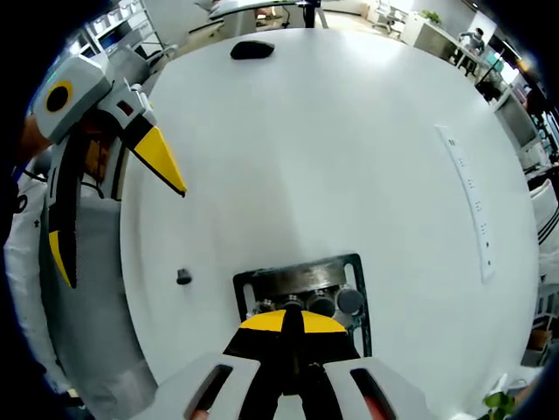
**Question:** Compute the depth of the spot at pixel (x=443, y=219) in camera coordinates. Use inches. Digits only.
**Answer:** 7.8

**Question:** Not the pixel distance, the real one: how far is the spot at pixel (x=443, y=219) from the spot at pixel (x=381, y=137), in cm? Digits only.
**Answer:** 14.8

